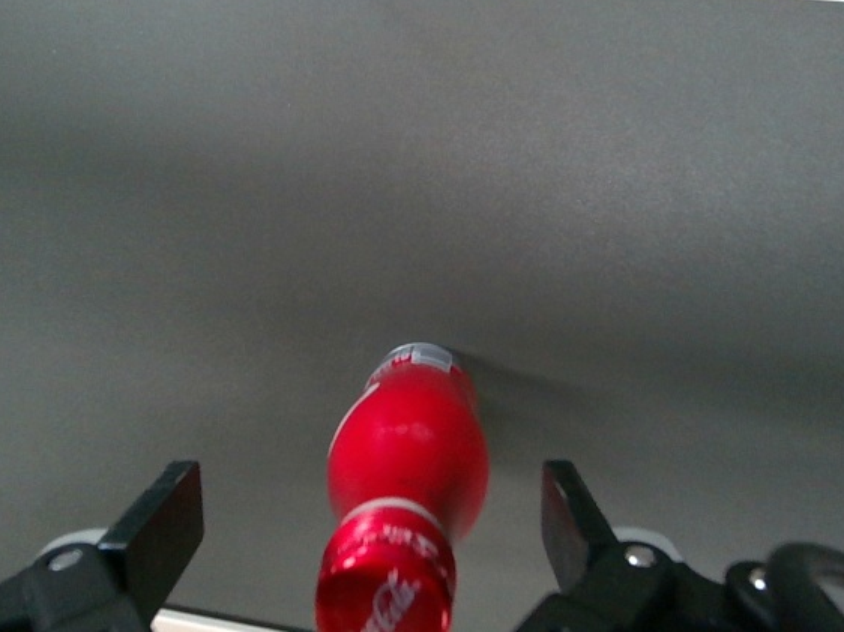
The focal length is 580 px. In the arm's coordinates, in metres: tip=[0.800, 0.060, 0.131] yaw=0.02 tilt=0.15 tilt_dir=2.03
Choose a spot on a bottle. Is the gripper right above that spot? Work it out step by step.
Bottle: at (406, 452)
Where the gripper would land: (365, 471)
Gap right in the image ≈ 0.011 m
Gap up in the image ≈ 0.007 m
Image right, in the arm's axes = (cos(yaw), sin(yaw)) = (cos(0.02), sin(0.02)) = (1.000, 0.020)
Image up, in the arm's axes = (-sin(yaw), cos(yaw)) = (-0.020, 1.000)
Move = gap right × image right + gap up × image up = 0.011 × (1.000, 0.020) + 0.007 × (-0.020, 1.000) = (0.011, 0.007) m
New position = tip + move = (0.800, 0.060) + (0.011, 0.007) = (0.811, 0.067) m
Length of the move = √(0.011² + 0.007²) = 0.013 m
Lined up (within 0.02 m)? 0.013 < 0.02, so yes
